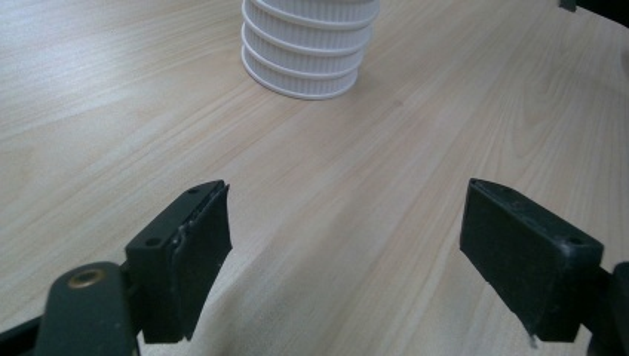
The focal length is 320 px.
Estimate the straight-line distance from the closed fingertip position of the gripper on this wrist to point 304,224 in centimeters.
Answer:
3.7

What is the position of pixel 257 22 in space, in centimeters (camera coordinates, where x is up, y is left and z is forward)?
(8.4, 3.1, 17.3)

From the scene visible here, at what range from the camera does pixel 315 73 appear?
18.3 centimetres

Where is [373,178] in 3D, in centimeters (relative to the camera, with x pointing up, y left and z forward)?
(0.0, -3.1, 16.9)

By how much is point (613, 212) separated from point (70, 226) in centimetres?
28.0

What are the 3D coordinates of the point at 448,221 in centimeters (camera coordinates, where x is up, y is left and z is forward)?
(-2.2, -6.7, 16.1)

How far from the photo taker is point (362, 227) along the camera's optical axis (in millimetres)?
150

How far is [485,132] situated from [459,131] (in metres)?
0.021

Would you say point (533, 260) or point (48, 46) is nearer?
point (533, 260)

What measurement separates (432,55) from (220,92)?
17.7cm

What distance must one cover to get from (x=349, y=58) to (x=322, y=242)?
109 mm

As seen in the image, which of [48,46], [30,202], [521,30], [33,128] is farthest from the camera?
[521,30]

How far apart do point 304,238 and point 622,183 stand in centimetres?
21.7

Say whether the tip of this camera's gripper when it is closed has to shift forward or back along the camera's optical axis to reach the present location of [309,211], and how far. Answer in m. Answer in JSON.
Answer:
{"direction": "forward", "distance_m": 0.036}

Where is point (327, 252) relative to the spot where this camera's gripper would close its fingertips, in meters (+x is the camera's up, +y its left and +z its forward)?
(-0.025, 0.004, 0.025)

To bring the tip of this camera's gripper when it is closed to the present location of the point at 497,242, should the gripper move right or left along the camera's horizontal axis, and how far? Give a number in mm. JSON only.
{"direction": "right", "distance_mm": 36}

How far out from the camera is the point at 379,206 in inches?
6.25

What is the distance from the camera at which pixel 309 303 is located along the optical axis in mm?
124

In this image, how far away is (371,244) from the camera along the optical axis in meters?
0.145

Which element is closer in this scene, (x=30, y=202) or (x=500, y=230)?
(x=500, y=230)

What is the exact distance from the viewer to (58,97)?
16.2cm

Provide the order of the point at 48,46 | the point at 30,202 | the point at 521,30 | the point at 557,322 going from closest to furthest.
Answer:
1. the point at 557,322
2. the point at 30,202
3. the point at 48,46
4. the point at 521,30

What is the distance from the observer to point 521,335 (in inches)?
5.19

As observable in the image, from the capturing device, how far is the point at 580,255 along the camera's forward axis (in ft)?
0.200

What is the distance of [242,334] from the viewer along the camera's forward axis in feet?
0.372

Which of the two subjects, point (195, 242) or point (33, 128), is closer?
point (195, 242)
